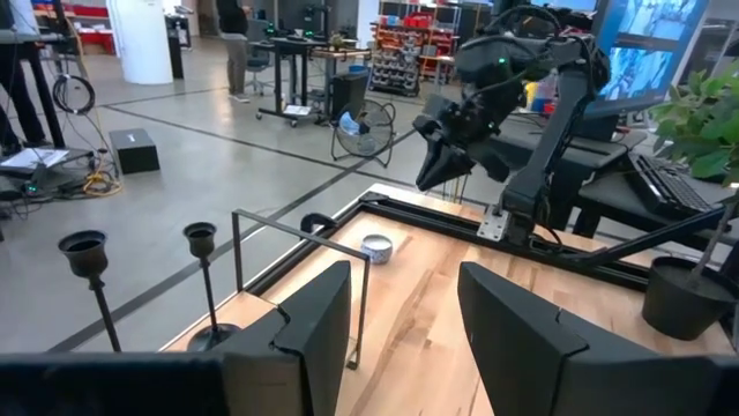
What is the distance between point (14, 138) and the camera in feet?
7.890

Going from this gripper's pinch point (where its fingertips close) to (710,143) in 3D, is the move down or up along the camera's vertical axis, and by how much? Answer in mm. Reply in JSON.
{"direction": "up", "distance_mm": 115}

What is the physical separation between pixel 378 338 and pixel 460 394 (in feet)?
0.434

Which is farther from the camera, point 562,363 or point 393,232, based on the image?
point 393,232

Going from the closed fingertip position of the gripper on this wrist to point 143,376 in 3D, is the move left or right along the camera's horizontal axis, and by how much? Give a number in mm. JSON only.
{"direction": "left", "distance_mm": 32}

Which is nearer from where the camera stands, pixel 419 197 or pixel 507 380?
pixel 507 380

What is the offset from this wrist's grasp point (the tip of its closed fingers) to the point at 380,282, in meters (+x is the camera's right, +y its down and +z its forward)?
(0.002, 0.103, 0.529)

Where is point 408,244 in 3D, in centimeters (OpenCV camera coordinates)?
(7.0, 6.7, 75.0)

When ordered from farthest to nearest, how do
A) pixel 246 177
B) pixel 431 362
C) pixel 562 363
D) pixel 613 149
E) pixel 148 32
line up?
pixel 148 32 → pixel 246 177 → pixel 613 149 → pixel 431 362 → pixel 562 363

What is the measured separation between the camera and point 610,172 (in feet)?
4.326

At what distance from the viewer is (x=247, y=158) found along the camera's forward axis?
3.064 meters

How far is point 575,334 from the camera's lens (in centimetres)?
6.4

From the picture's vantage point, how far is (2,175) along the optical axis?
2.226 metres

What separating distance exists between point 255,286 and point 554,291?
50.2 cm

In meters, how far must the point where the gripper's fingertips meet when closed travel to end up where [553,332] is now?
0.049

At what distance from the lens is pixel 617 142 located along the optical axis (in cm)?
141.4

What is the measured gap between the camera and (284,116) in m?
3.860

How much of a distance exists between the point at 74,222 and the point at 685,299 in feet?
8.881

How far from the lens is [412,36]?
454.0 centimetres

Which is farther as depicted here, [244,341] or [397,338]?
[397,338]

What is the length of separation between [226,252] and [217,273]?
0.167 metres

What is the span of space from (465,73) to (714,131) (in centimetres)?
36.4

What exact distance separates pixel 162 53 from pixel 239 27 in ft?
3.734

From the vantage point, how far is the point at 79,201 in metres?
2.333

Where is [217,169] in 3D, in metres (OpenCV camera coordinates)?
(-1.183, -0.316, 2.842)

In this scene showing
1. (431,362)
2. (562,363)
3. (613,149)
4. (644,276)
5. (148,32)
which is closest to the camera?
(562,363)

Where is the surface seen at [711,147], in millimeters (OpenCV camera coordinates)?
(487, -91, 532)
